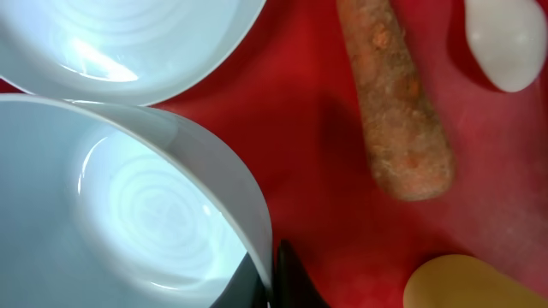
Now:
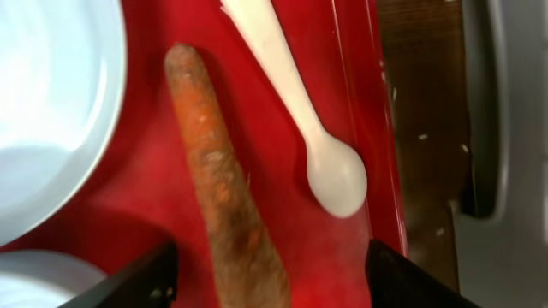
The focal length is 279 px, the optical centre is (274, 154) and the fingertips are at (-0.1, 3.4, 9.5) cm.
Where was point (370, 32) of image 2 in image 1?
out of view
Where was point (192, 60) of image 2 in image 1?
out of view
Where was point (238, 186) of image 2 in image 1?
[396, 29]
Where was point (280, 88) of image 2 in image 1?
out of view
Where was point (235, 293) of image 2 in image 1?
[395, 139]
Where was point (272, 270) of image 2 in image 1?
[436, 122]
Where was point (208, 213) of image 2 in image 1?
[363, 60]
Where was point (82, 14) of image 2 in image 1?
out of view
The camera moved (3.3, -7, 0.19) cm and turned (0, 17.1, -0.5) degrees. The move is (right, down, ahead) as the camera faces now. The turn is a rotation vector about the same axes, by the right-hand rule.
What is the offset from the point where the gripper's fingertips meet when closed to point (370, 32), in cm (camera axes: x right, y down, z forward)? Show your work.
Same point in image 1: out of view, so can't triangulate
Depth ≈ 14.0 cm
Right of the camera = (x - centre x) * depth / focal length = (370 - 274) * 14.0 / 279 = 4.8 cm
Down from the camera = (y - centre y) * depth / focal length = (32 - 154) * 14.0 / 279 = -6.1 cm
From the fingertips = (right, down, depth) - fingertips = (4.8, -6.1, 14.0) - (-0.1, 3.4, 9.5) = (4.9, -9.5, 4.5) cm
Between the fingers? no
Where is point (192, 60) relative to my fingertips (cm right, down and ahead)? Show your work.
Same point in image 1: out of view, so can't triangulate
Depth ≈ 12.1 cm
Right of the camera = (x - centre x) * depth / focal length = (192 - 274) * 12.1 / 279 = -3.6 cm
Down from the camera = (y - centre y) * depth / focal length = (60 - 154) * 12.1 / 279 = -4.1 cm
From the fingertips = (right, down, depth) - fingertips = (-3.6, -4.1, 12.1) - (-0.1, 3.4, 9.5) = (-3.5, -7.5, 2.6) cm
Between the fingers? no
